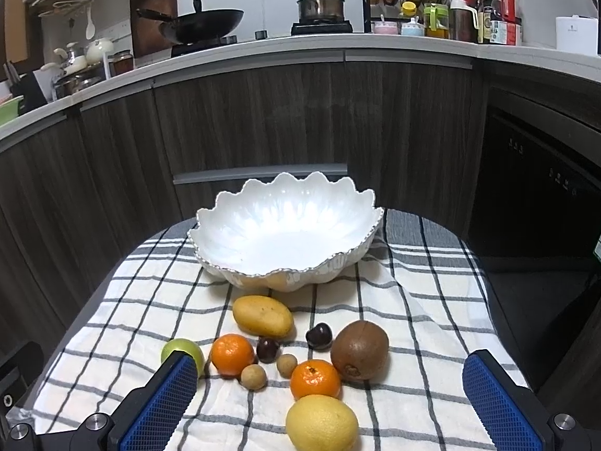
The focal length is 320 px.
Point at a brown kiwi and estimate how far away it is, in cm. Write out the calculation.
Location: (359, 349)
Edge pixels: (353, 383), (365, 320)
Size in pixels = sqrt((365 - 353)^2 + (383 - 320)^2) = 64 px
Actual size ≈ 6.3 cm
Distance = focal length * actual size / size in pixels = 320 * 6.3 / 64 = 31.5 cm
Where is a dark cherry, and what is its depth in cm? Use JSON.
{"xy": [268, 349], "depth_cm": 32.8}
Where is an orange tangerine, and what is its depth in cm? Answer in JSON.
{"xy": [232, 355], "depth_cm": 30.6}
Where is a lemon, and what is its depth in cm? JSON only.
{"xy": [321, 428], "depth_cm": 22.1}
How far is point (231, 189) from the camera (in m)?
0.992
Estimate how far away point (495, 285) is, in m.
0.792
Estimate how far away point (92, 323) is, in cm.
37.3
